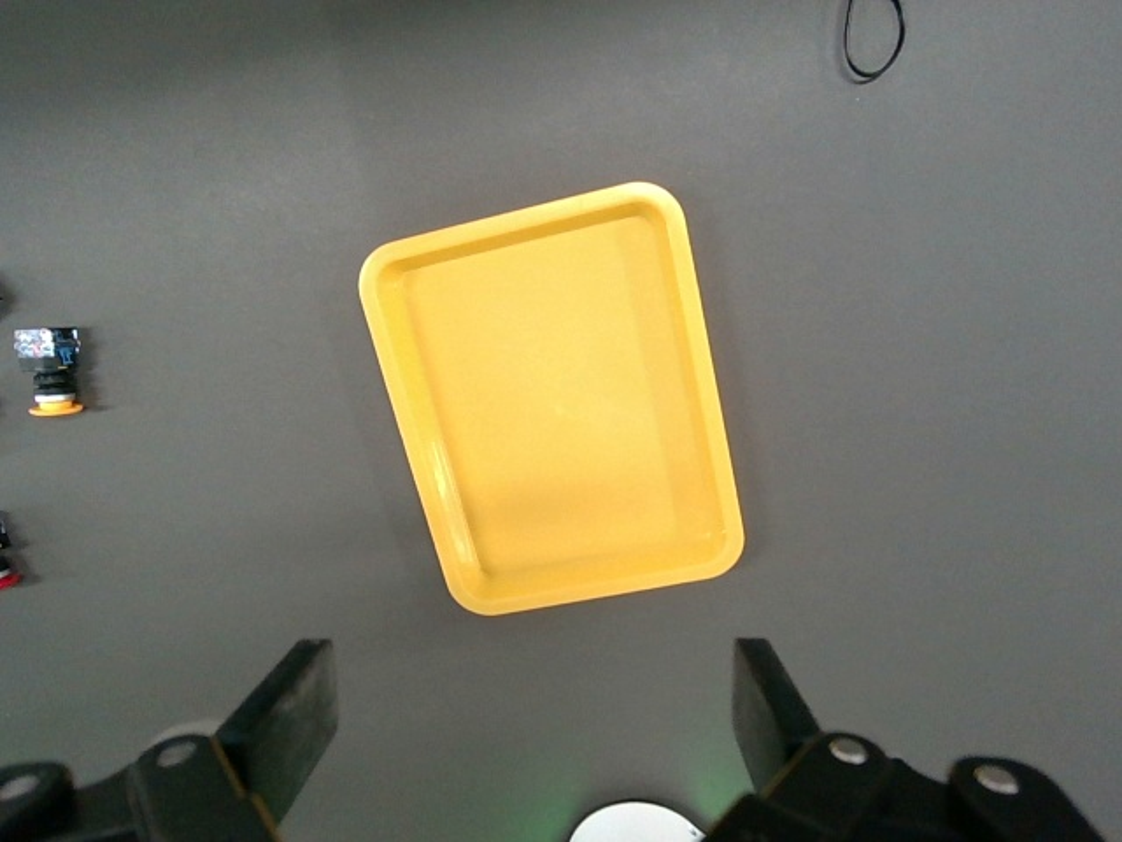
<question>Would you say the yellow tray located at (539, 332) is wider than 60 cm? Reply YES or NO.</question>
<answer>NO</answer>
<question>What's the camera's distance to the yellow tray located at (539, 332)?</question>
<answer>0.572 m</answer>
